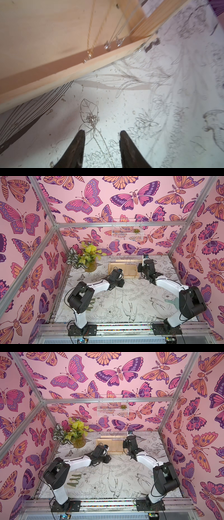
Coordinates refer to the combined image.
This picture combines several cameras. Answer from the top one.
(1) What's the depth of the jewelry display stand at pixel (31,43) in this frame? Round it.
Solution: 5 inches
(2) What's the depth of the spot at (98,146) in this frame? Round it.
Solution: 6 inches
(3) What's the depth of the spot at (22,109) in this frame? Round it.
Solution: 4 inches
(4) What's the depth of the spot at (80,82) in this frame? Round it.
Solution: 6 inches
